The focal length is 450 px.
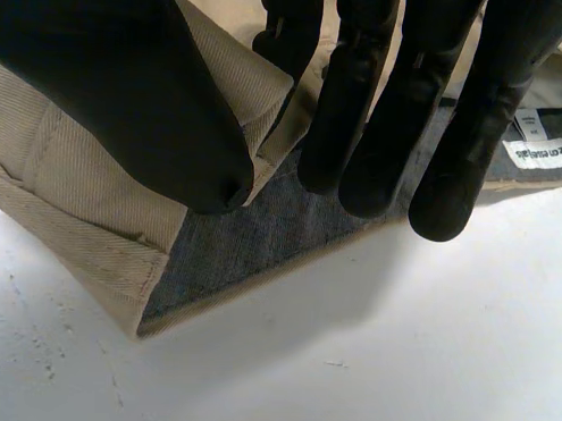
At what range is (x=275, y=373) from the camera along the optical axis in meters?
0.133

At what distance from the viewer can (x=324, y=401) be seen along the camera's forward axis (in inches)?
5.30

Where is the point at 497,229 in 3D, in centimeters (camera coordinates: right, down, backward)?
(9.7, 0.9, -19.5)

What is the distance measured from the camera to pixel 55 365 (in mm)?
116

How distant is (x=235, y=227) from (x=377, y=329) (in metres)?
0.060

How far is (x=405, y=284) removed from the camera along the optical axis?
16.5 centimetres

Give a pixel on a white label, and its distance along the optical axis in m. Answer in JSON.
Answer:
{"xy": [550, 152], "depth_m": 0.234}

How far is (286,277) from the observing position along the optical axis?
5.89 inches

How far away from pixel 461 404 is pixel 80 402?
121 mm

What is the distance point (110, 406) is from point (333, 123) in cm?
9.8

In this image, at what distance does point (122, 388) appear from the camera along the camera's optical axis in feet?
0.388

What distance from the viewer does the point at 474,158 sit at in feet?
0.367

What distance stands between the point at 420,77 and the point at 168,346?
10.2 centimetres

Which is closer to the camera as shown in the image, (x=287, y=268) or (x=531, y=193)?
(x=287, y=268)

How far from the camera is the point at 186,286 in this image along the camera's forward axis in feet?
0.449

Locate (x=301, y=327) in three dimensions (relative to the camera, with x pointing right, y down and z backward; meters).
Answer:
(0.007, 0.038, -0.143)

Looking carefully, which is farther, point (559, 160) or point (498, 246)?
point (559, 160)

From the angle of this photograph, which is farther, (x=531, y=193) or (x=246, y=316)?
(x=531, y=193)
